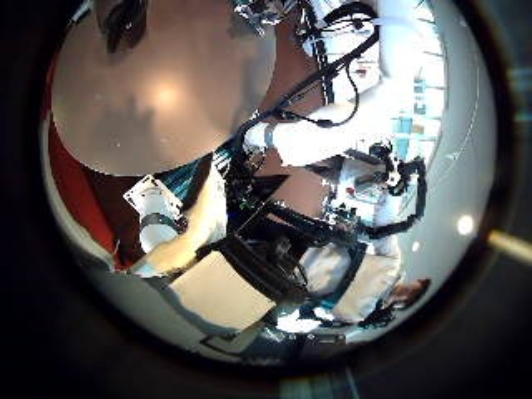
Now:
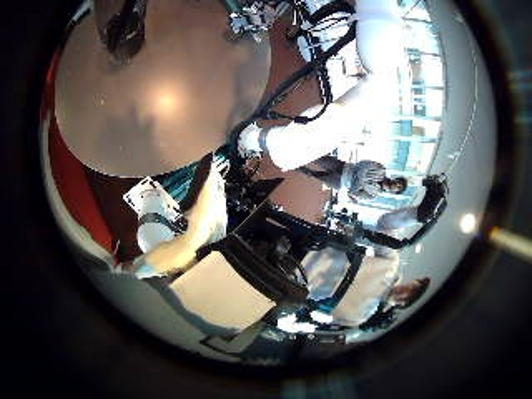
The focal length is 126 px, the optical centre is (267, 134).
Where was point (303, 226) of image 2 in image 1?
[305, 222]
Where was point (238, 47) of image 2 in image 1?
[243, 41]
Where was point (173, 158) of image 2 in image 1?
[173, 157]
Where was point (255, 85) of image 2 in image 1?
[259, 82]
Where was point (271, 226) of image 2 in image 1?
[272, 224]
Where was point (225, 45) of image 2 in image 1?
[230, 39]
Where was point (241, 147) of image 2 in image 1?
[246, 143]
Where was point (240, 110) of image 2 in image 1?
[245, 107]
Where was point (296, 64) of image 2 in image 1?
[298, 59]
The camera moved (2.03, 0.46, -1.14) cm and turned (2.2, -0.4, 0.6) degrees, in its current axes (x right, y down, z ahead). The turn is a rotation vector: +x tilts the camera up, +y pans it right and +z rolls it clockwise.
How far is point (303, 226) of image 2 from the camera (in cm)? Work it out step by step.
In image 1: (305, 222)
Lens distortion: too large to triangulate
Estimated depth ~ 55.6 cm
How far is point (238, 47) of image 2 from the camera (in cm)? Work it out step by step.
In image 1: (243, 41)
Lens distortion: too large to triangulate
Estimated depth ~ 41.1 cm
